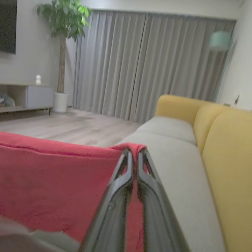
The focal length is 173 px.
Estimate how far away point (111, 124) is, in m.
3.045
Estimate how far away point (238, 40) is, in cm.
243.6
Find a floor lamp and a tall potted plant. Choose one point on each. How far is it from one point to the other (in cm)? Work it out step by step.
Floor lamp: at (220, 40), depth ≈ 247.6 cm
Tall potted plant: at (63, 21), depth ≈ 272.1 cm
Difference in the image plane ≈ 242.7 cm
Depth difference = 272.1 − 247.6 = 24.5 cm
Distance = √(difference in the image plane² + depth difference²) = √(242.7² + 24.5²) = 243.9 cm
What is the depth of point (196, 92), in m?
3.281
